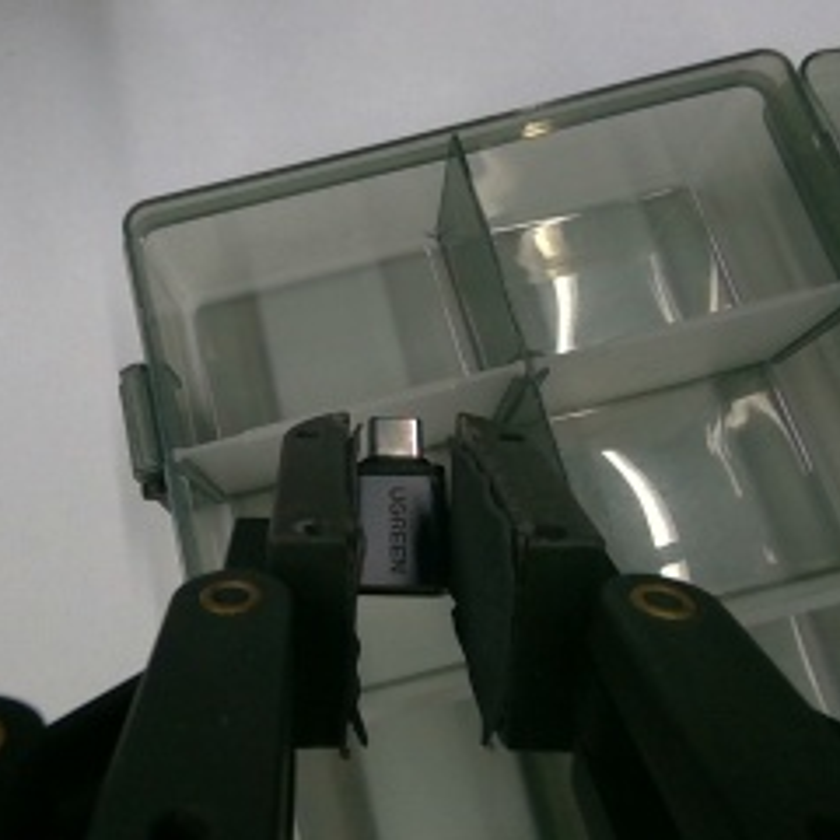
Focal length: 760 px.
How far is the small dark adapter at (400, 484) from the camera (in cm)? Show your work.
Physical size ≈ 2.1 cm
Edges: (400, 418), (400, 593)
Size in the image = 593 - 418 = 175 px
Distance = focal length × physical size / size in the image = 760 × 2.1 / 175 = 9.1 cm
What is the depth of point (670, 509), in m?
0.162
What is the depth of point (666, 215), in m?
0.180
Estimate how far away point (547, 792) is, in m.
0.150
